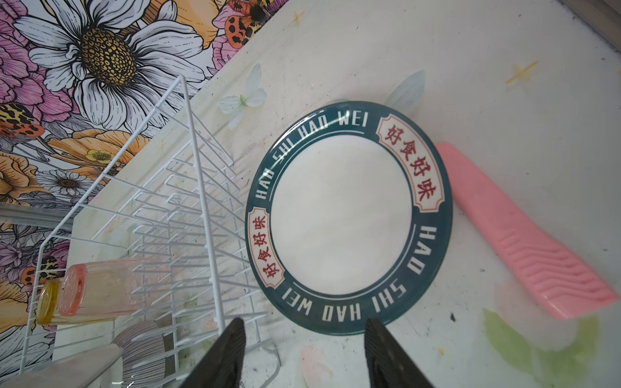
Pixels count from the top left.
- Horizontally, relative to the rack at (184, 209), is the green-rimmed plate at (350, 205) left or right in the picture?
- Right.
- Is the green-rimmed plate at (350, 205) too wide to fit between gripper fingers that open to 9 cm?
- Yes.
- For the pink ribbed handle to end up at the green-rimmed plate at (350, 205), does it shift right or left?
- Left.
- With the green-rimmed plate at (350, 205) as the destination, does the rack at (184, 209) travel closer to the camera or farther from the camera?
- Closer.
